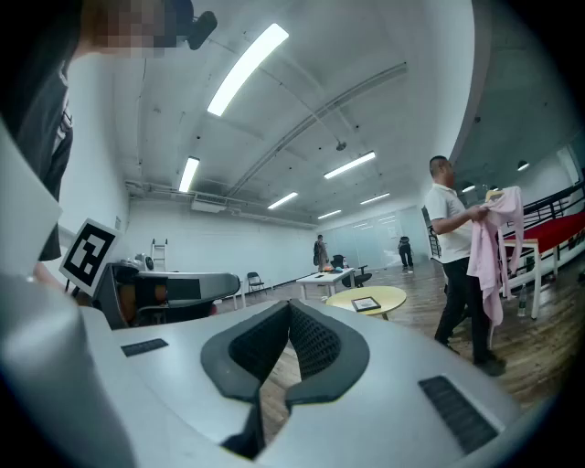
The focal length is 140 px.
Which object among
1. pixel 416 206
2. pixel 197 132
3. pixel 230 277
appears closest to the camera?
pixel 230 277

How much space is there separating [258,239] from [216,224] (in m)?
1.730

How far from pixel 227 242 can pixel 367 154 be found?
187.59 inches

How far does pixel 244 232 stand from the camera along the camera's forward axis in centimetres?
510.2

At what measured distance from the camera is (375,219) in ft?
19.484

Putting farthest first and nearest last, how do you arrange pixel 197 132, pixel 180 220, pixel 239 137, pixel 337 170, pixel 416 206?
pixel 416 206
pixel 180 220
pixel 337 170
pixel 239 137
pixel 197 132

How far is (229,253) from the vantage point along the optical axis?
451.0cm

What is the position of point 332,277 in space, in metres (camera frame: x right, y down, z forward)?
(0.585, 0.638, 1.832)

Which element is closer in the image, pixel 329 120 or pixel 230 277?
pixel 230 277

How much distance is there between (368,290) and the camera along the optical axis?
42.38 inches

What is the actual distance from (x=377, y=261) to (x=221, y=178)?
6.919m

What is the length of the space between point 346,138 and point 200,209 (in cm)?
467.9

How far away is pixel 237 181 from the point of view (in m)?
3.826

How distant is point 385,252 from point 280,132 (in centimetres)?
612.3

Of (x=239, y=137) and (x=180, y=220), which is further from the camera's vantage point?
(x=180, y=220)

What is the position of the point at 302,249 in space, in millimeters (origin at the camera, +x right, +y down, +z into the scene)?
(609, 944, 7086)

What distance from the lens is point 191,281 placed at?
110mm

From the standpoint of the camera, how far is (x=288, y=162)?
368.7cm

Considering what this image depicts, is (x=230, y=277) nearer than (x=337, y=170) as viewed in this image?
Yes

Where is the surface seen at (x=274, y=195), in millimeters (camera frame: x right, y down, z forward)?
(-648, -1519, 5584)

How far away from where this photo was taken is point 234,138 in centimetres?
237.2

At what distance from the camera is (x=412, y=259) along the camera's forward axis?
180.88 inches

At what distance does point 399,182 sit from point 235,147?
22.036 ft
